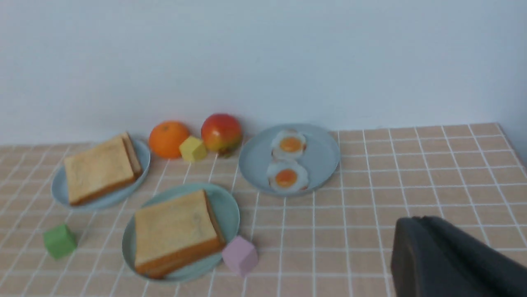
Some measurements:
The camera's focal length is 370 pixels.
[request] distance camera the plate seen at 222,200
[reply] It's about 63.7 centimeters away.
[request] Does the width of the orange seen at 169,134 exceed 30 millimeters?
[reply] Yes.
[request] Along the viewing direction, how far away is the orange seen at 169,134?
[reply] The depth is 72.4 centimeters.
